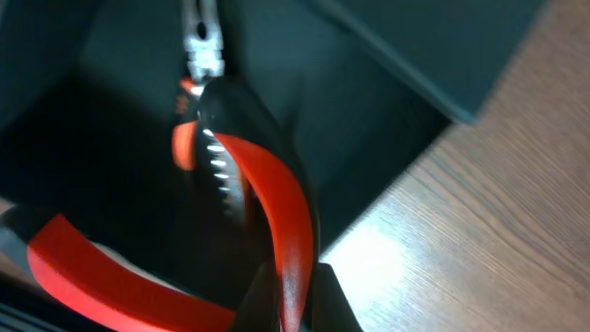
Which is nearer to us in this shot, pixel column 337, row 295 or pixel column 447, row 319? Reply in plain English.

Between pixel column 337, row 295 and pixel column 447, row 319, the one that comes first in depth is pixel column 337, row 295.

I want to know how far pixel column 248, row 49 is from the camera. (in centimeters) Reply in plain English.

The distance between the lens and pixel column 248, row 49 is 22.0 cm.

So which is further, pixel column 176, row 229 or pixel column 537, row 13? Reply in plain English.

From the camera's viewpoint, the farther of pixel column 176, row 229 and pixel column 537, row 13 is pixel column 176, row 229.

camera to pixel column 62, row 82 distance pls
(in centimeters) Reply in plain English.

Along the camera's viewing axis, pixel column 62, row 82 is 22.9 cm out.

